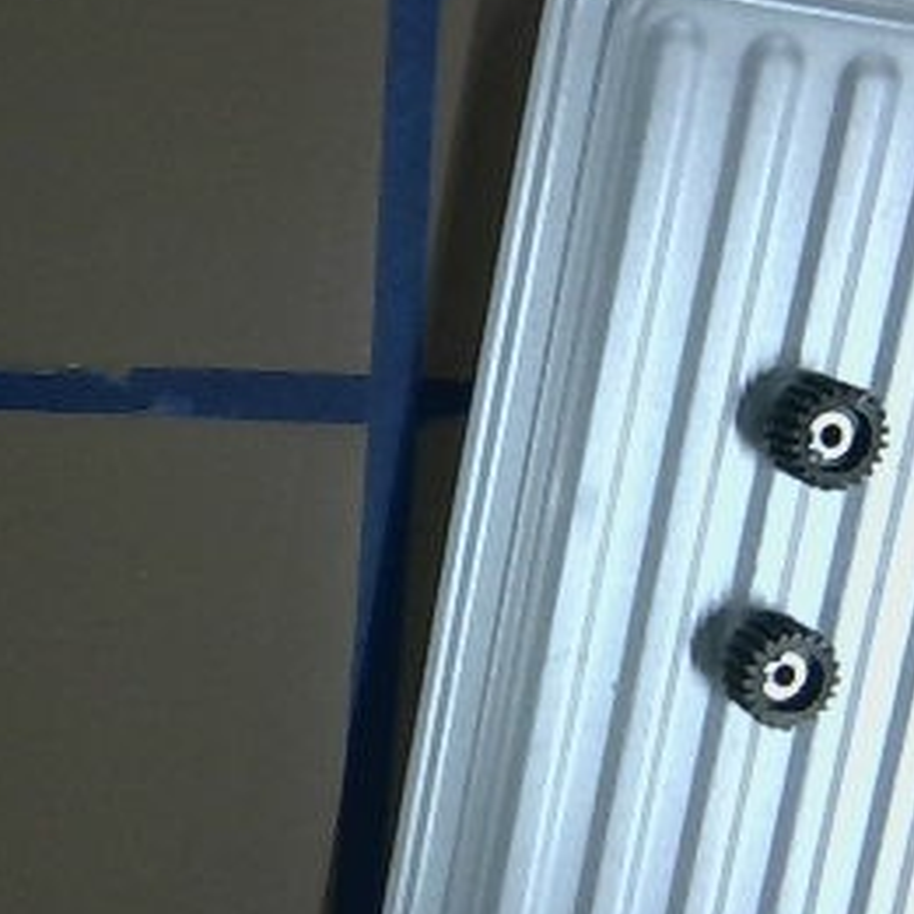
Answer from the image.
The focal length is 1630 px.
[request] Would the NumPy slice img[:, img.shape[1] // 2:] include the small black toothed bearing gear at (x=786, y=681)? Format: JSON
[reply] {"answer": "yes"}
[request] If the picture stays fixed, which way must the frame move to put the small black toothed bearing gear at (x=786, y=681) in the centre, left or right? Format: JSON
[reply] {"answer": "right"}
